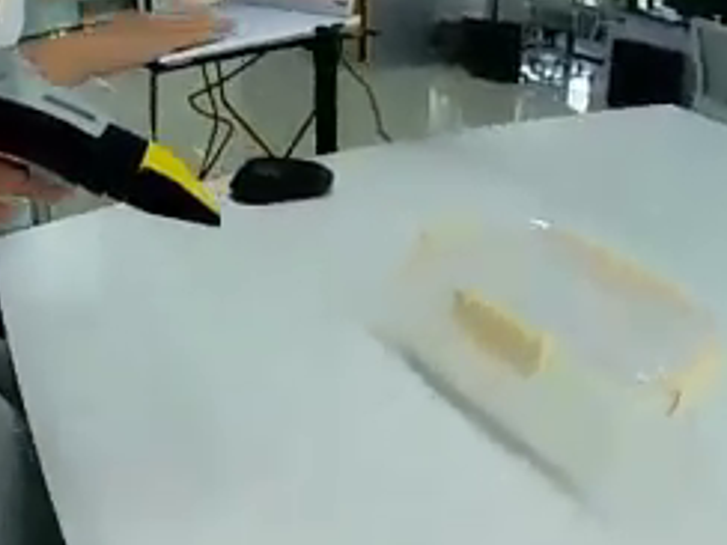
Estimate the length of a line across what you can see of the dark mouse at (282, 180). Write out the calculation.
Actual size ≈ 9.9 cm
Endpoints: (230, 180), (332, 180)
Size in the image = 332 - 230 = 102 px
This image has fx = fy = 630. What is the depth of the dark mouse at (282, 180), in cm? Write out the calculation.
Depth = focal length · actual size / size in the image = 630 · 9.9 / 102 = 61.1 cm
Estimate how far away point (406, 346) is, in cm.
39.7
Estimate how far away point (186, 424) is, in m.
0.34
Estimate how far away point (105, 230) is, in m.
0.56
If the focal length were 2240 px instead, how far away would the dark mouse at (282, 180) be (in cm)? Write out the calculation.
Depth = focal length · actual size / size in the image = 2240 · 9.9 / 102 = 217.4 cm
